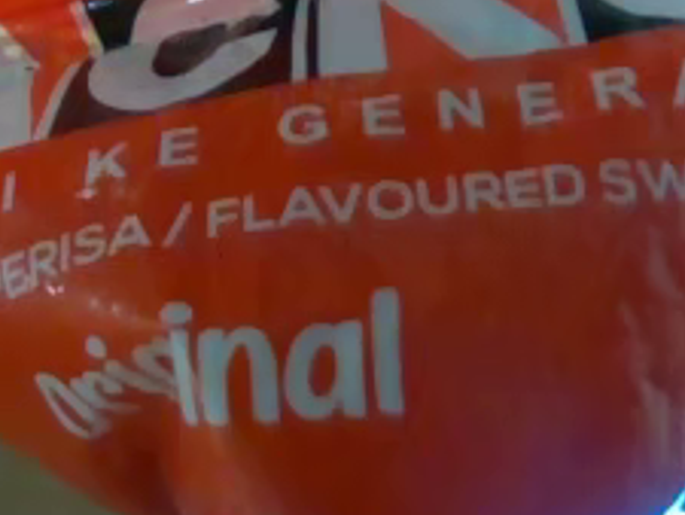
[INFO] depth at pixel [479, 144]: 9.3 centimetres
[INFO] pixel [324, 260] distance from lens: 9.0 centimetres
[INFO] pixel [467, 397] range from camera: 8.4 centimetres
